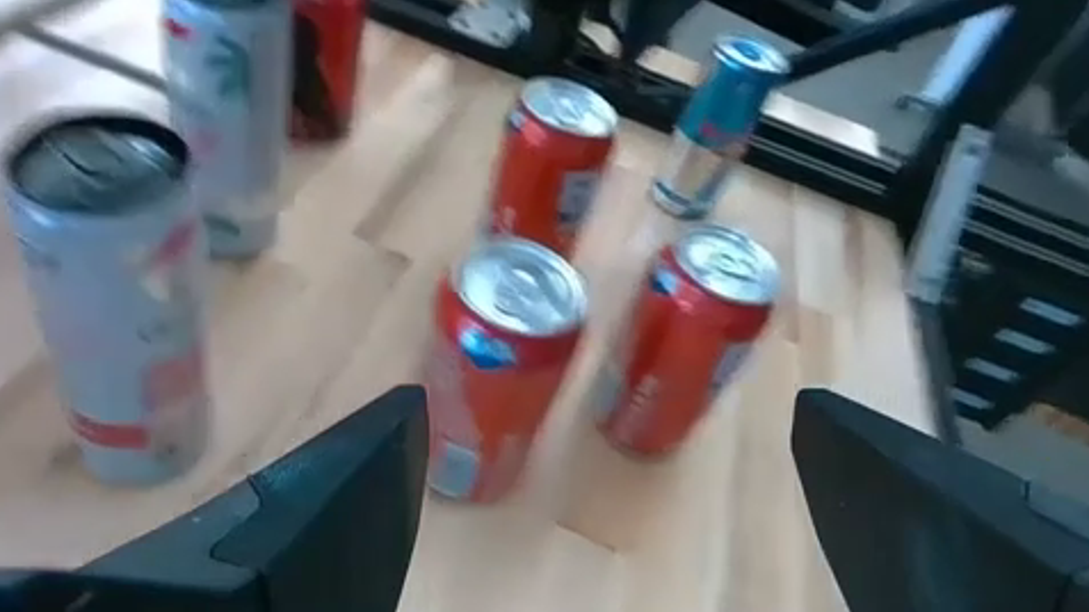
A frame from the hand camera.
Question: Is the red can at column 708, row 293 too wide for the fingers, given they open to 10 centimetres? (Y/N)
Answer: N

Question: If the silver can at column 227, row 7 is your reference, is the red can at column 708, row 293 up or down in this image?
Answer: down

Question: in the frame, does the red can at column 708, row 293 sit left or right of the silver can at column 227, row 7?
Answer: right

